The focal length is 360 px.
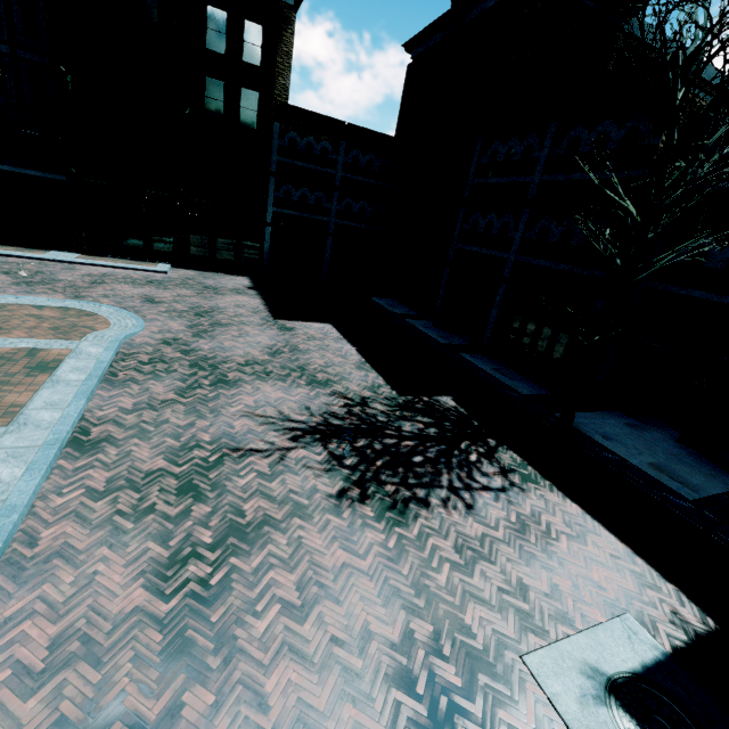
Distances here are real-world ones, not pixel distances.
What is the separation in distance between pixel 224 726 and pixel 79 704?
1324mm

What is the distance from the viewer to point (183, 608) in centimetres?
420

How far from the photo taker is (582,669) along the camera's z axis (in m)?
4.36

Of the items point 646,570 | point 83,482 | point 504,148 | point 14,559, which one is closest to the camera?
point 14,559

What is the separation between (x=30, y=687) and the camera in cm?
334

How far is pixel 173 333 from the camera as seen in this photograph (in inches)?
476

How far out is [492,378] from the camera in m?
13.1

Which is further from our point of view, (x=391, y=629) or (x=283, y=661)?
(x=391, y=629)

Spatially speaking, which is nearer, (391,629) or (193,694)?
(193,694)

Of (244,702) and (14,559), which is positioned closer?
(244,702)

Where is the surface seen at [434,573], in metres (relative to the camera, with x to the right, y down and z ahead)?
(1.01, 3.01, 5.25)

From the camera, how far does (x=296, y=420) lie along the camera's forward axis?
27.6 feet

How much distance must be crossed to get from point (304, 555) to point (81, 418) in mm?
5299

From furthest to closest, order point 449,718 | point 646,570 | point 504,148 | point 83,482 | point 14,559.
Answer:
1. point 504,148
2. point 646,570
3. point 83,482
4. point 14,559
5. point 449,718

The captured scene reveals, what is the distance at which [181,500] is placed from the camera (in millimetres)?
5652

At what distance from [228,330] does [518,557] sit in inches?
446

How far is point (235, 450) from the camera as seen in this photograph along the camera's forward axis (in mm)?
7012

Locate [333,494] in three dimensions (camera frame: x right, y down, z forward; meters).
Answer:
(-0.55, 2.28, 6.37)

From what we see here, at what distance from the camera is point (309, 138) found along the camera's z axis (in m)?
21.6

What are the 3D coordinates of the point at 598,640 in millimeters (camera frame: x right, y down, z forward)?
(3040, 3588, 4734)

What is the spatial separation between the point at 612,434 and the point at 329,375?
27.5ft

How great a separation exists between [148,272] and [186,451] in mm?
16528

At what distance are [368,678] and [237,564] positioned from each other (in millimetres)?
2085
